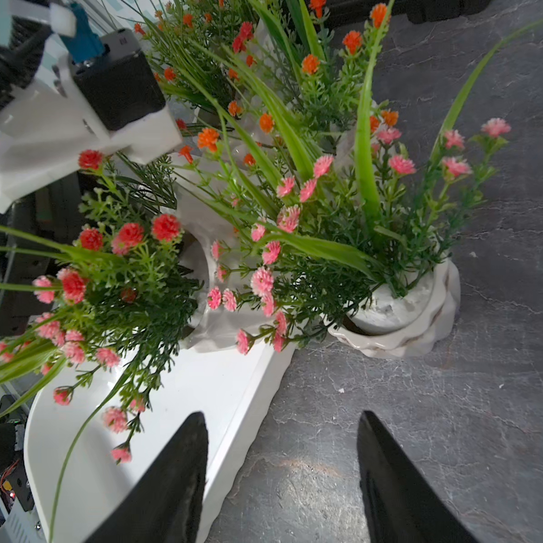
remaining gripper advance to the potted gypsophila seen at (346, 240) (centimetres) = 6.8
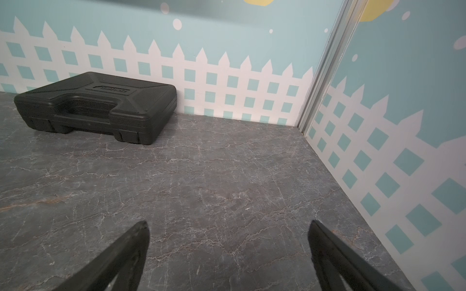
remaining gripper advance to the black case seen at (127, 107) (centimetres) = 23.6
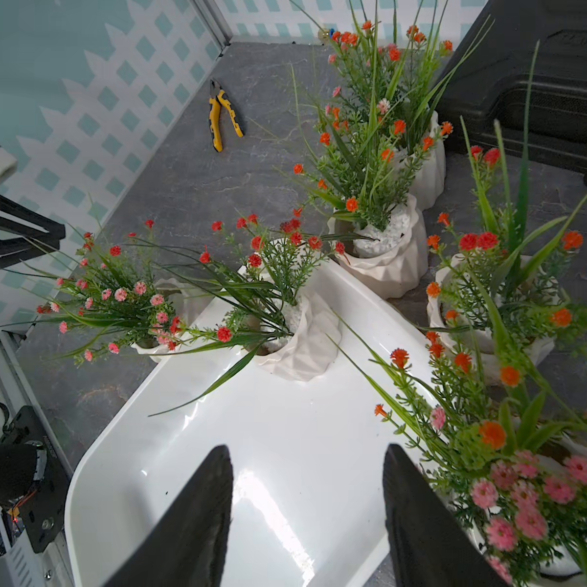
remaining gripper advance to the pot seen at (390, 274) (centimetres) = 21.0
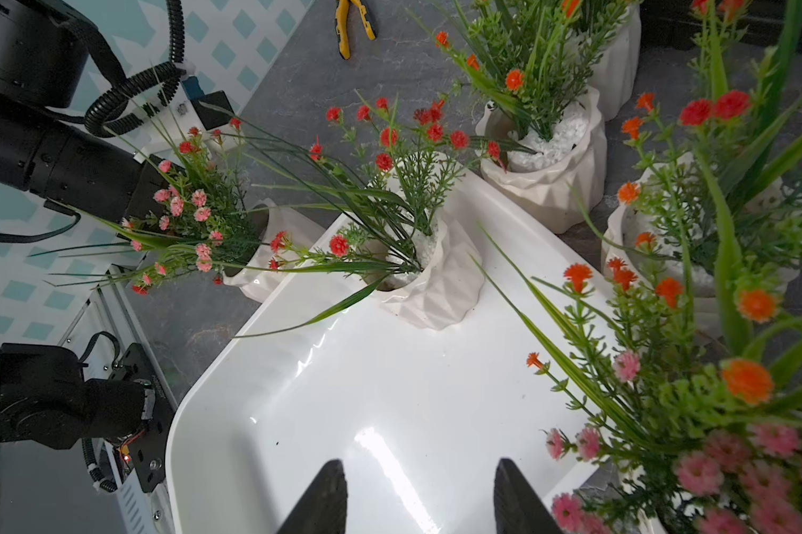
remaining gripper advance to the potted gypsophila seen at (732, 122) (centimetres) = 7.0
